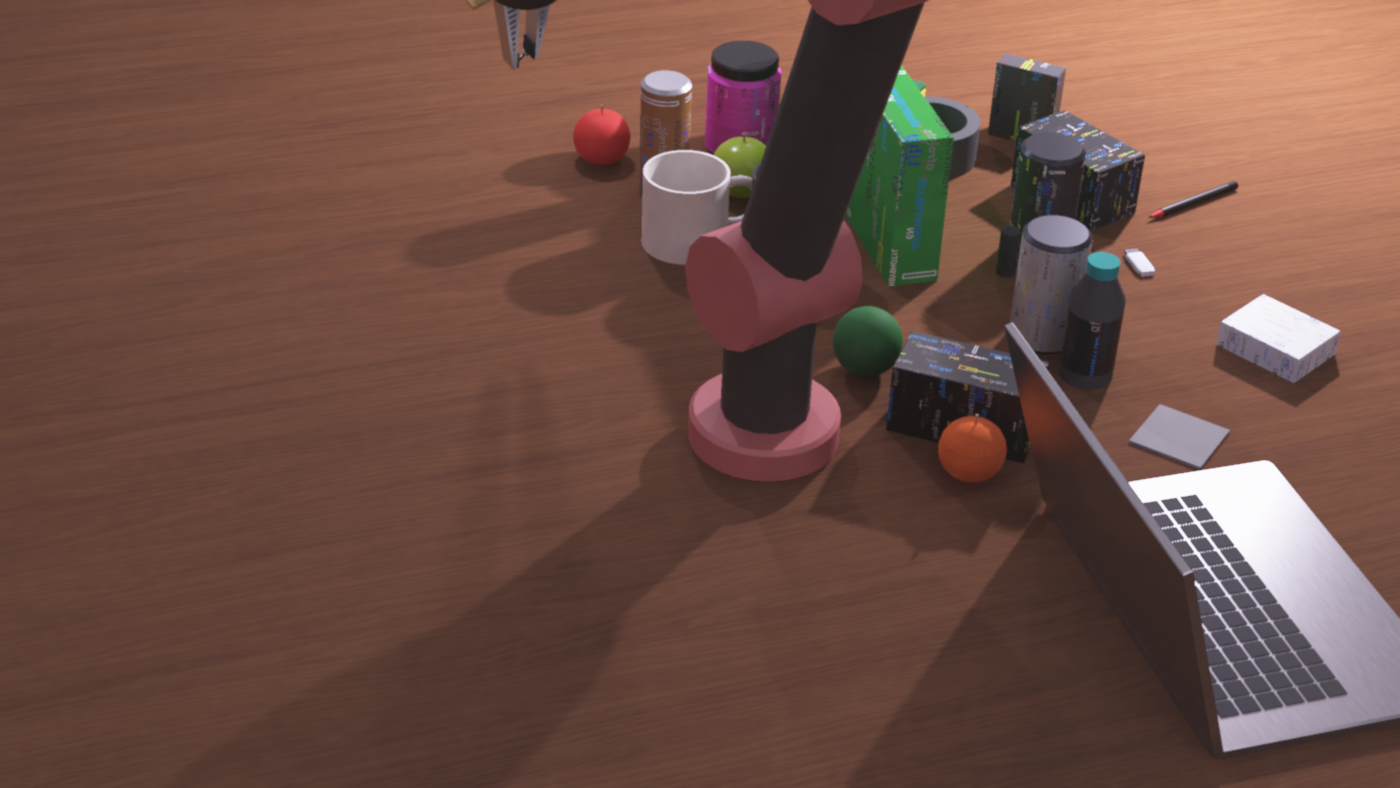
How far does the jar at (741, 92) lie from the point of view of this shot?

Approximately 2.37 m.

How far does the box at (955, 391) lie from the point of view of this shot?

Approximately 1.97 m.

How far does the pen at (1195, 199) lie from the point of view of this shot?

Approximately 2.38 m.

How far does the spot at pixel (1035, 176) lie from the point of view of this shot?

Approximately 2.22 m.

How far does the plug at (1139, 262) lie from the point of view of this shot?

Approximately 2.27 m.

How far does the spot at pixel (1178, 60) lie from the point of view of this shot?

Approximately 2.67 m.

How far into the scene is the spot at pixel (717, 116), counting from the camera?

Approximately 2.40 m.

distance camera the spot at pixel (592, 126)

Approximately 2.37 m.

